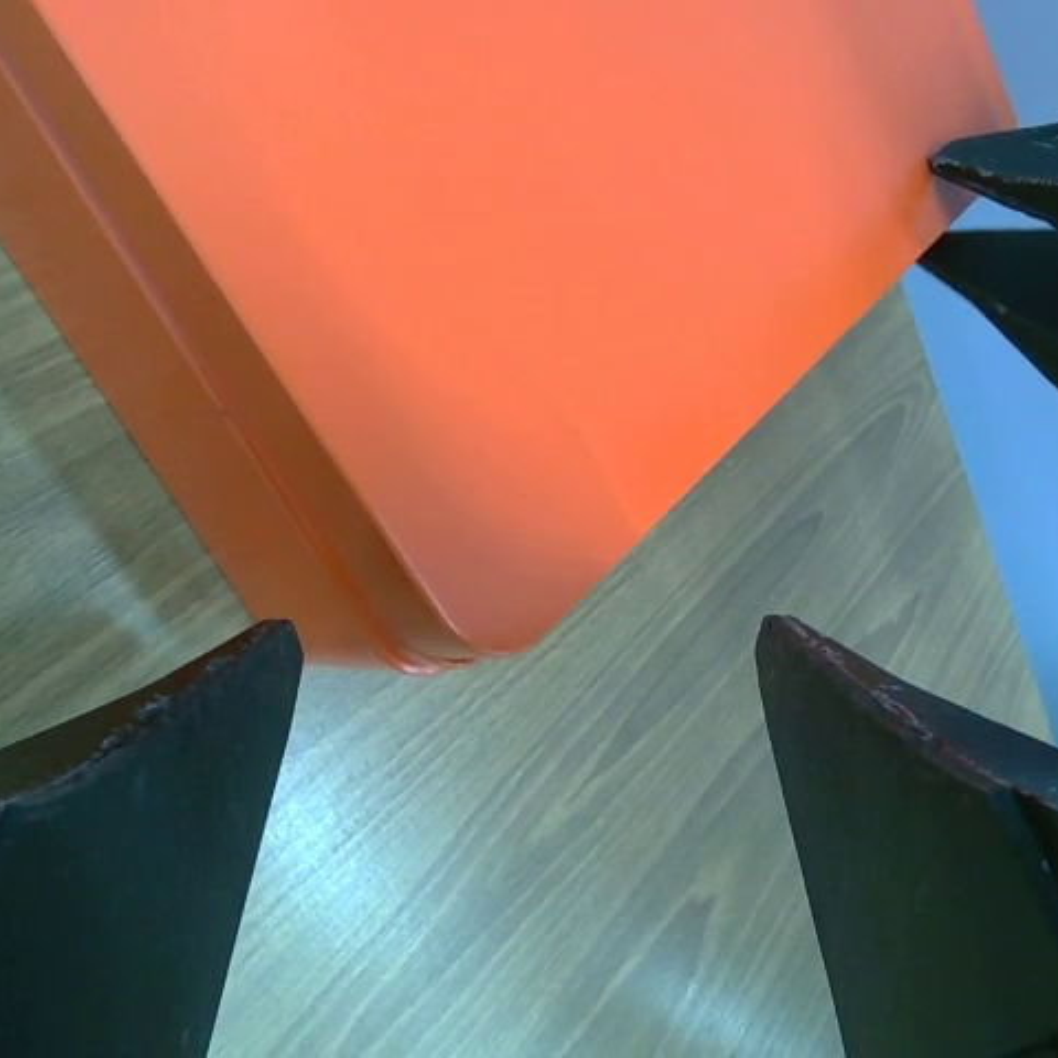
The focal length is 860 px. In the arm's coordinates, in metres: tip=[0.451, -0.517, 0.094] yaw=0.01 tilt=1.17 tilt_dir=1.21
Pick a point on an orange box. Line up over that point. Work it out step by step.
Orange box: pixel (430, 285)
Spot straight below the gripper: (523, 637)
Gap right in the image: about -0.019 m
Gap up in the image: about 0.059 m
Image right, in the arm's axes = (cos(yaw), sin(yaw)) = (cos(0.01), sin(0.01)) = (1.000, 0.010)
Image up, in the arm's axes = (-sin(yaw), cos(yaw)) = (-0.010, 1.000)
Move = gap right * image right + gap up * image up = -0.019 * (1.000, 0.010) + 0.059 * (-0.010, 1.000) = (-0.020, 0.059) m
Target = tip + move = (0.451, -0.517) + (-0.020, 0.059) = (0.431, -0.458) m
Length of the move = sqrt((-0.020)^2 + 0.059^2) = 0.062 m
Already lined up (within 0.02 m)? 0.062 >= 0.02, so no
